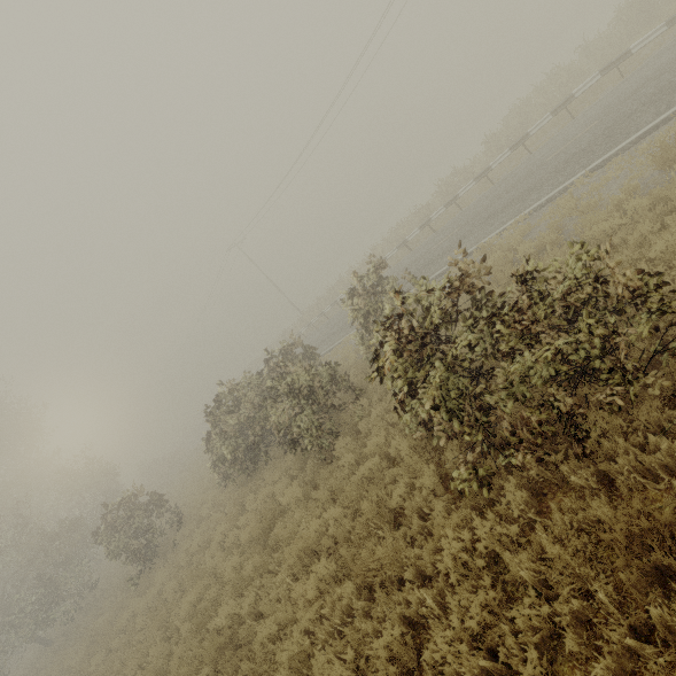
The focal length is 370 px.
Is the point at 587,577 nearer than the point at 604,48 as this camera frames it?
Yes

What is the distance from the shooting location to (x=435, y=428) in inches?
227

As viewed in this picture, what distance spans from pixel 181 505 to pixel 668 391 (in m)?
22.8

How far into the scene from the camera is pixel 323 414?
407 inches

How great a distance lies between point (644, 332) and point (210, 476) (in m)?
21.5

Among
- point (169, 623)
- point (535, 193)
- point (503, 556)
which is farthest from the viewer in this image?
point (535, 193)

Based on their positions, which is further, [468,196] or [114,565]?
[114,565]

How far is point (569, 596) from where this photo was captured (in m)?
3.54

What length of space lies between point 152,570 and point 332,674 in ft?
51.7

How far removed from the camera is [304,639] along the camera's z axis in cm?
543

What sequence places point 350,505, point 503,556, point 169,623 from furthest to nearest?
point 169,623
point 350,505
point 503,556

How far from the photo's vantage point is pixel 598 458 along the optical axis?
14.2ft

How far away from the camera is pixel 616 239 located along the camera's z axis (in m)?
7.29

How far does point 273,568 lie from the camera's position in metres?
8.41

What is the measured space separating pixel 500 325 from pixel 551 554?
2.58m

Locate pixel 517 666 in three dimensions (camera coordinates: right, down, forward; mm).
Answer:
(1672, 3080, 3413)

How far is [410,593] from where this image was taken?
5.06 metres

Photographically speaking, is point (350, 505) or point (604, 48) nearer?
point (350, 505)

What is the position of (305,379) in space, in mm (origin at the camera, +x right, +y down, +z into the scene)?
(-904, 1159, 10095)
